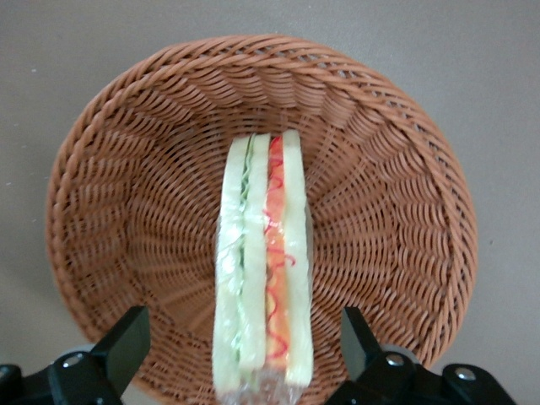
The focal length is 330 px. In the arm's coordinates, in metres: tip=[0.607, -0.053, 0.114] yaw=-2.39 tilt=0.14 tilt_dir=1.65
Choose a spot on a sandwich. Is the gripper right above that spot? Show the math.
Sandwich: pixel (263, 270)
Where the gripper would land: (248, 311)
Error right in the picture ≈ 0.007 m
Error up in the picture ≈ 0.016 m
Picture right, in the arm's axes = (cos(yaw), sin(yaw)) = (cos(-2.39), sin(-2.39)) = (-0.731, -0.683)
Picture up, in the arm's axes = (-sin(yaw), cos(yaw)) = (0.683, -0.731)
Move = error right × picture right + error up × picture up = 0.007 × (-0.731, -0.683) + 0.016 × (0.683, -0.731) = (0.006, -0.016) m
New position = tip + move = (0.607, -0.053) + (0.006, -0.016) = (0.613, -0.069) m
Length of the move = √(0.006² + (-0.016)²) = 0.017 m
Lined up (within 0.02 m)? 0.017 < 0.02, so yes
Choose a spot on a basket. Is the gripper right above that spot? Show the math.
Basket: pixel (126, 169)
Where the gripper would land: (248, 311)
Error right in the picture ≈ -0.106 m
Error up in the picture ≈ 0.055 m
Picture right, in the arm's axes = (cos(yaw), sin(yaw)) = (cos(-2.39), sin(-2.39)) = (-0.731, -0.683)
Picture up, in the arm's axes = (-sin(yaw), cos(yaw)) = (0.683, -0.731)
Move = error right × picture right + error up × picture up = -0.106 × (-0.731, -0.683) + 0.055 × (0.683, -0.731) = (0.115, 0.032) m
New position = tip + move = (0.607, -0.053) + (0.115, 0.032) = (0.722, -0.021) m
Length of the move = √(0.115² + 0.032²) = 0.119 m
Lined up (within 0.02 m)? 0.119 ≥ 0.02, so no
